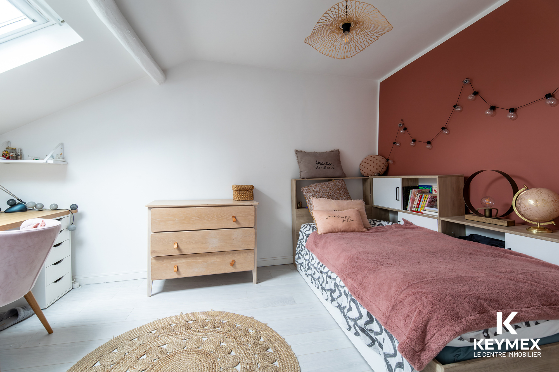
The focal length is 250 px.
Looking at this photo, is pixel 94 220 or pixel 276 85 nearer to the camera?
pixel 94 220

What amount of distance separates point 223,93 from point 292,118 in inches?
32.7

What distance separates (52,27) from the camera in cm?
169

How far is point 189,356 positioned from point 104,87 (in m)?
2.41

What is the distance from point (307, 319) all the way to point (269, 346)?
15.3 inches

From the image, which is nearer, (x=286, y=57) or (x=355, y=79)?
(x=286, y=57)

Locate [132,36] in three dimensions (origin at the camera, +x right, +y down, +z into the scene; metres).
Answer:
(-1.06, -1.08, 1.79)

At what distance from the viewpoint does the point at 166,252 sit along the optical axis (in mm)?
2137

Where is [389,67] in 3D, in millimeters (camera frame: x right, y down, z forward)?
(1284, -1380, 2889)

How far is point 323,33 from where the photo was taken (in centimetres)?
186

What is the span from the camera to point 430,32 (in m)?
2.20

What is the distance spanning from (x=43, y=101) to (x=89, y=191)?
840 millimetres

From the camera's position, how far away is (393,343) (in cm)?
107

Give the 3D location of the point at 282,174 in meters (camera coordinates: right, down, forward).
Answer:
(0.04, -0.13, 2.90)

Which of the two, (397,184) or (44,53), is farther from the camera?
(397,184)

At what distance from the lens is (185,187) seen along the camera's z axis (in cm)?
262

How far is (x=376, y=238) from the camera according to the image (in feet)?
6.52

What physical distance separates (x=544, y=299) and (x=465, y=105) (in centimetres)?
172

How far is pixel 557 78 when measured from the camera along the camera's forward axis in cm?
158

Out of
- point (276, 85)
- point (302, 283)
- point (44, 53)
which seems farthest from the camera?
point (276, 85)

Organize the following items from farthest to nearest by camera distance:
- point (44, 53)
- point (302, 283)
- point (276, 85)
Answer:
point (276, 85), point (302, 283), point (44, 53)

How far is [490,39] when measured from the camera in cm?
193

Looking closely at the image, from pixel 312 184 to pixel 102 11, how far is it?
228 cm
